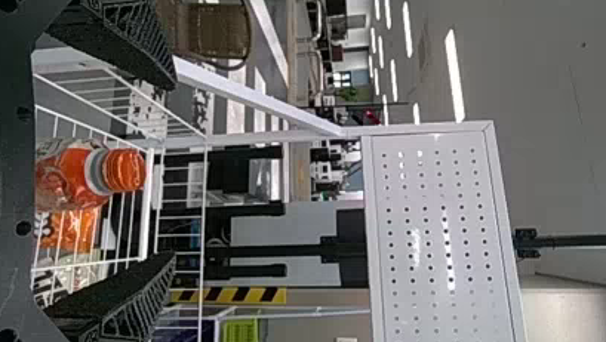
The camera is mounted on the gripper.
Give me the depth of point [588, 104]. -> About 82.0 inches from the camera.
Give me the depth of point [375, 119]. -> About 301.9 inches from the camera.
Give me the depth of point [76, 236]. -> About 18.9 inches from the camera.
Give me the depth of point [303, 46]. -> About 299.0 inches from the camera.
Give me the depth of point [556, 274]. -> About 87.8 inches from the camera.
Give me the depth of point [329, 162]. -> About 342.7 inches from the camera.
